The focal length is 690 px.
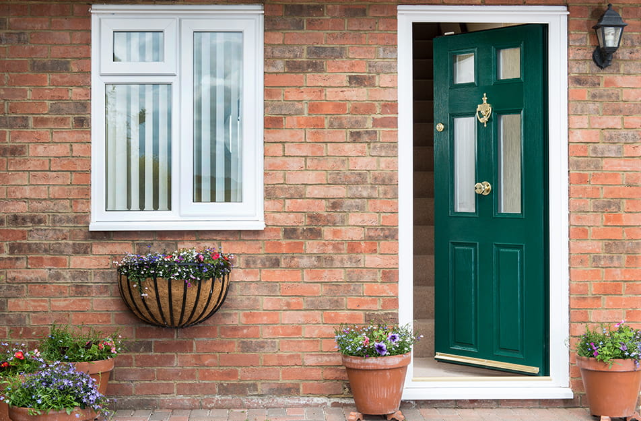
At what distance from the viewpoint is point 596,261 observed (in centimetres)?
423

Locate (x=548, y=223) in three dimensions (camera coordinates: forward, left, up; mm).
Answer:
(4348, -1430, -85)

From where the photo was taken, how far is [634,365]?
12.8 ft

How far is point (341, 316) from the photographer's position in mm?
4215

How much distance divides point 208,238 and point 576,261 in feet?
7.37

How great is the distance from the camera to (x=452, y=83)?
477cm

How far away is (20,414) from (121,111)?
1.81 meters

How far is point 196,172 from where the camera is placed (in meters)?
4.21

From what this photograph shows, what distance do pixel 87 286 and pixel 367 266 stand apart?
66.4 inches

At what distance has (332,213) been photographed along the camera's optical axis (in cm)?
421

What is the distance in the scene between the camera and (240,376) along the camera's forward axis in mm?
4203

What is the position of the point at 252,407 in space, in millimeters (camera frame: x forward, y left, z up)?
(4188, 409, -1192)

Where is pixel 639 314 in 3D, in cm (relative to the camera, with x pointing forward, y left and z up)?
(425, -196, -64)

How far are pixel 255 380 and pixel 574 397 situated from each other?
196 centimetres

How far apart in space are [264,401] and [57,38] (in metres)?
2.51

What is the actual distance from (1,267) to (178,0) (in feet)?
6.30

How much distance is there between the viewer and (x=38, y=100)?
4.14 m

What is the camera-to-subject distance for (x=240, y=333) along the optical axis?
4.20 m
